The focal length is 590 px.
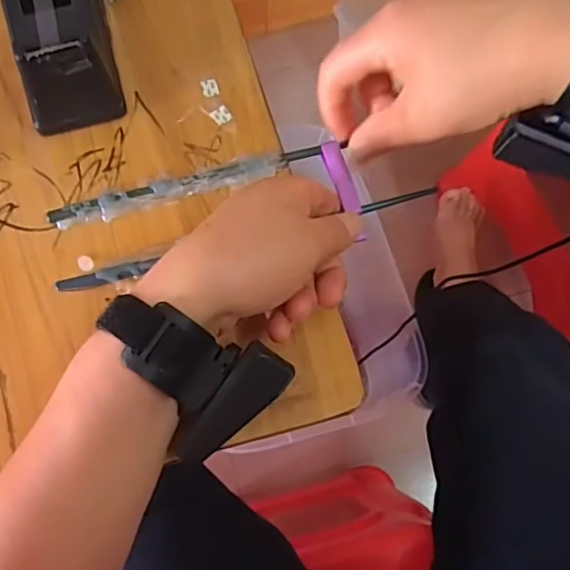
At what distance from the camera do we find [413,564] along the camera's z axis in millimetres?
543

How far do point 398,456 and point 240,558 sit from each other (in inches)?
24.41

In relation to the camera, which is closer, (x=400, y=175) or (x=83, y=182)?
(x=83, y=182)

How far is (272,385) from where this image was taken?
296 mm

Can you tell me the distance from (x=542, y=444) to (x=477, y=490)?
0.071 meters

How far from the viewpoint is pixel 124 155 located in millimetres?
379

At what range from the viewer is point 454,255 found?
3.339 feet

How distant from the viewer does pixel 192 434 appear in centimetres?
28.5

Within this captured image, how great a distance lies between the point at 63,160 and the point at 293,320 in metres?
0.188

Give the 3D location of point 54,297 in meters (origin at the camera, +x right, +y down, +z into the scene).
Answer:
(-0.141, 0.008, 0.344)

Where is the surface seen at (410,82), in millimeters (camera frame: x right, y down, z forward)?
(60, -98, 309)

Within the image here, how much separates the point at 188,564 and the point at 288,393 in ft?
0.673

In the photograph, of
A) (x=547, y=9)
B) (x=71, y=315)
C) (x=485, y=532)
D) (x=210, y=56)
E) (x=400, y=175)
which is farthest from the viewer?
(x=400, y=175)

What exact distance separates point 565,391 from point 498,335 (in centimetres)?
8.4

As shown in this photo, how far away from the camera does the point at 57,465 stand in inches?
9.75

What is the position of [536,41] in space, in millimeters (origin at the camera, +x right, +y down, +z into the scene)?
(104, -101, 271)

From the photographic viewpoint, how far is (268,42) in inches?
49.91

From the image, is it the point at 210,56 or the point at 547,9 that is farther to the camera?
the point at 210,56

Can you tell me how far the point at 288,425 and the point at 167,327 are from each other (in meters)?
0.110

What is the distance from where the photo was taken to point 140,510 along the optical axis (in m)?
0.293

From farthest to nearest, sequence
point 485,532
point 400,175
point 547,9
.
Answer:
point 400,175 > point 485,532 > point 547,9

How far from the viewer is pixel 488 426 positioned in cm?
54.6

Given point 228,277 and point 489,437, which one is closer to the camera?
point 228,277
